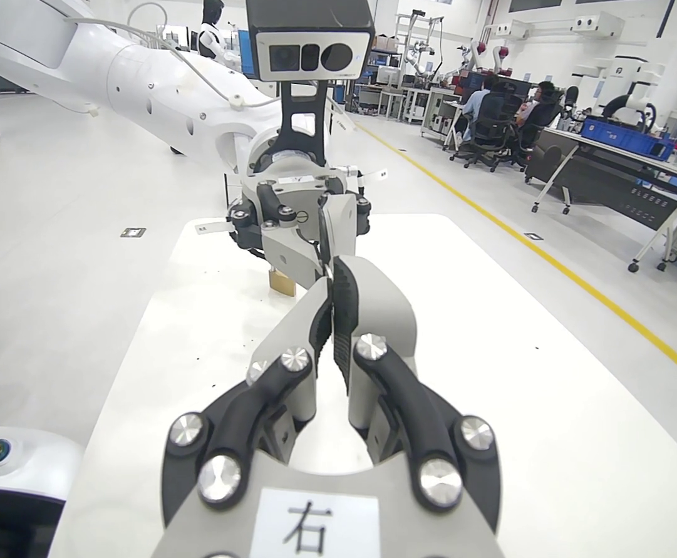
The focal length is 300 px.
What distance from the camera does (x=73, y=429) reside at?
2.599ft

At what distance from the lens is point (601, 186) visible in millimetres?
2559

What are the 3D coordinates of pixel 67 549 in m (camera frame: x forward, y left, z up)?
(0.186, 0.204, -0.207)

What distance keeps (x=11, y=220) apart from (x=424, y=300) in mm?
2604

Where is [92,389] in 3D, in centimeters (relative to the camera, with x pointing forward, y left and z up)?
(89.7, 81.7, -37.0)

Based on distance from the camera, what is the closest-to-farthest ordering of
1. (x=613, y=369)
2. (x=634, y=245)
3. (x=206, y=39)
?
(x=613, y=369) → (x=206, y=39) → (x=634, y=245)

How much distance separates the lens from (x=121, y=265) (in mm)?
1428

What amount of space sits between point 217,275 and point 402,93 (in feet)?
21.10

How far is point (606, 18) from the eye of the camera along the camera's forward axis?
4407mm

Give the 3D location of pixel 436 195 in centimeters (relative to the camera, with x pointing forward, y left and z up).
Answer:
(321.0, -105.0, 90.1)

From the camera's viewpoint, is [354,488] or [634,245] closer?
[354,488]

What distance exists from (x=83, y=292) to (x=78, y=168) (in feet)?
6.64

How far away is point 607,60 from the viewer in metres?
3.27

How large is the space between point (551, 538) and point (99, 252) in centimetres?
198.1

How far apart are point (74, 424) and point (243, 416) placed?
1148mm

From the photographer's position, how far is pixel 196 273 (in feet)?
1.55

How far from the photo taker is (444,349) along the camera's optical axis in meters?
0.39

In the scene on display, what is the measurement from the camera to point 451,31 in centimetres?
575.9

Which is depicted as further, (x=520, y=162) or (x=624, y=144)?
(x=520, y=162)

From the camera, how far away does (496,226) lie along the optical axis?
8.701 feet

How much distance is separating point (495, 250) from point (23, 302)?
2817mm

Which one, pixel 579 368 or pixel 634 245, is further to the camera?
pixel 634 245

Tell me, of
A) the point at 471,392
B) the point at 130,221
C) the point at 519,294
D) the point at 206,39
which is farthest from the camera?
the point at 206,39
